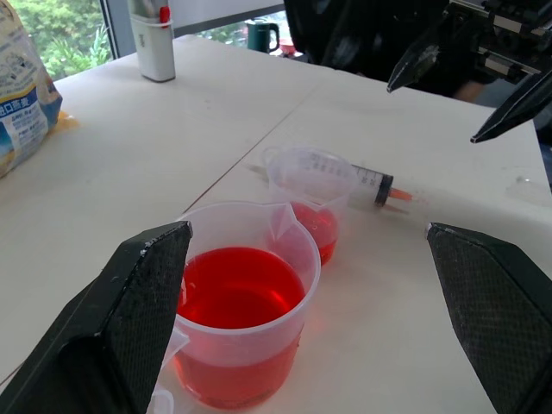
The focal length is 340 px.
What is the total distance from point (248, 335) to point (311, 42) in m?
0.981

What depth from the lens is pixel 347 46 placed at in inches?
36.44

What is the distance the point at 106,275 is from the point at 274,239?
164mm

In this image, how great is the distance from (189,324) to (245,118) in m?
0.397

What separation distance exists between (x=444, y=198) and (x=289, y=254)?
262 mm

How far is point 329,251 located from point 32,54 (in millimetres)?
381

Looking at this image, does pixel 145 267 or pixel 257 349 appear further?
pixel 257 349

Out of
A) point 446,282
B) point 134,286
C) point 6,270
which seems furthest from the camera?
point 6,270

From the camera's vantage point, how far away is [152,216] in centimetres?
33.6

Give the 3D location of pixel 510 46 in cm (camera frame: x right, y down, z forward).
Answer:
(15.5, -10.9, 22.6)

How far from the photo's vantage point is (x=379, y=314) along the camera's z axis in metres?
0.277

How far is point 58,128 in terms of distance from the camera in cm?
43.4

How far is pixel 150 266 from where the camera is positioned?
73 mm

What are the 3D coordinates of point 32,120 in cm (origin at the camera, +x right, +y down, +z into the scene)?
(-26.3, -9.4, 35.9)

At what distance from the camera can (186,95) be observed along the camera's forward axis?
1.793 ft

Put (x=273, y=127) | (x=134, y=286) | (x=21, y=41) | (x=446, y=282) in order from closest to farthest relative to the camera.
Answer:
1. (x=134, y=286)
2. (x=446, y=282)
3. (x=21, y=41)
4. (x=273, y=127)

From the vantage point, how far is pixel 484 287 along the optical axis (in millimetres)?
75

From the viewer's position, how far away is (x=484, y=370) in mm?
74

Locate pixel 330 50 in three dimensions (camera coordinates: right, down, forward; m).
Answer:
(0.147, -0.441, 0.948)

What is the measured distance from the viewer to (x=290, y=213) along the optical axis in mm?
217

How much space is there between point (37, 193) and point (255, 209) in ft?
0.876

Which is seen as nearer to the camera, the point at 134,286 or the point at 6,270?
the point at 134,286

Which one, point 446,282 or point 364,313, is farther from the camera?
point 364,313
